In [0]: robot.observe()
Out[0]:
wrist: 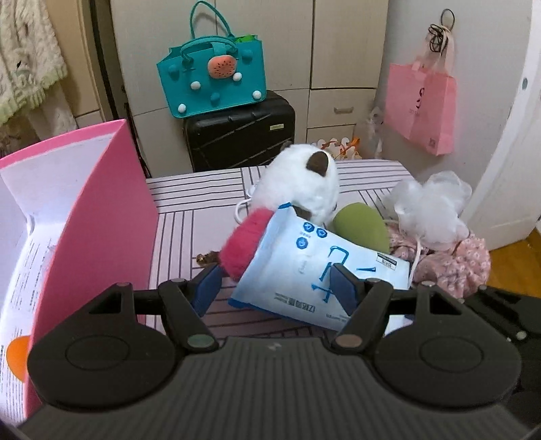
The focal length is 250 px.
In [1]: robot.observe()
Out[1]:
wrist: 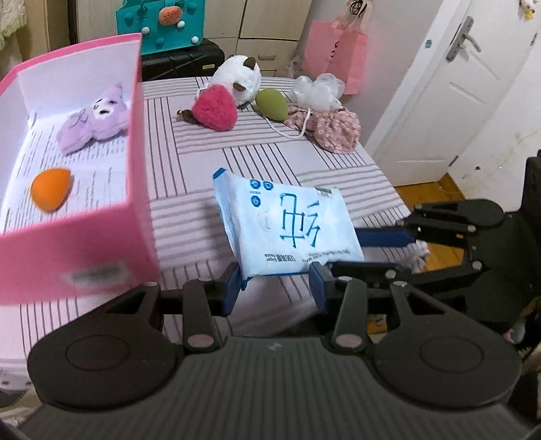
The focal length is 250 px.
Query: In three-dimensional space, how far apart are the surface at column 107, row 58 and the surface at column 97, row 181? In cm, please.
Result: 17.4cm
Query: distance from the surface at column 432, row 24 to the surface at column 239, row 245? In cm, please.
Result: 89.7cm
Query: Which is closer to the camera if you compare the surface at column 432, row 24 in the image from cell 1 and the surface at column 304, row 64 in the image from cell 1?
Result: the surface at column 432, row 24 in the image from cell 1
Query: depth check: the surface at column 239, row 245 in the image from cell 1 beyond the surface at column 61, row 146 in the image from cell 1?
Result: no
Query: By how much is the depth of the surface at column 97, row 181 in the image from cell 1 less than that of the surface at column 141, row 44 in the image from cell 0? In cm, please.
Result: 40.4cm
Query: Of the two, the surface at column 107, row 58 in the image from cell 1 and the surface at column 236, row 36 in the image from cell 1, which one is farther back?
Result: the surface at column 236, row 36 in the image from cell 1
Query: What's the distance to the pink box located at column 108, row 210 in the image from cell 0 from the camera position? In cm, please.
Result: 13.8cm
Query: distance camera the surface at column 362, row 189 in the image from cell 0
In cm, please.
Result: 28.0cm
